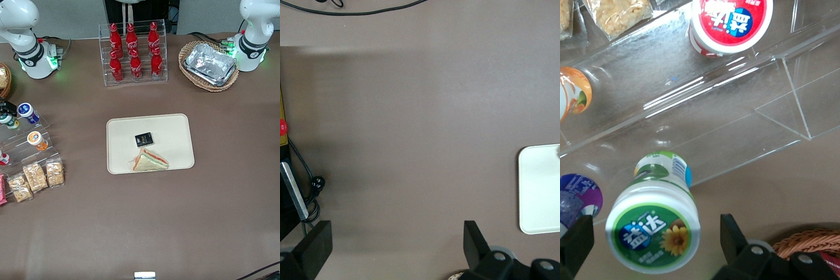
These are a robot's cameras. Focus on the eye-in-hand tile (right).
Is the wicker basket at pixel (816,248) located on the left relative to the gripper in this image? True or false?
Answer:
false
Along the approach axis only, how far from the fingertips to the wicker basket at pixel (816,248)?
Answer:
15.6 centimeters
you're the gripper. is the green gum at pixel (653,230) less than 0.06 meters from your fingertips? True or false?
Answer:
true
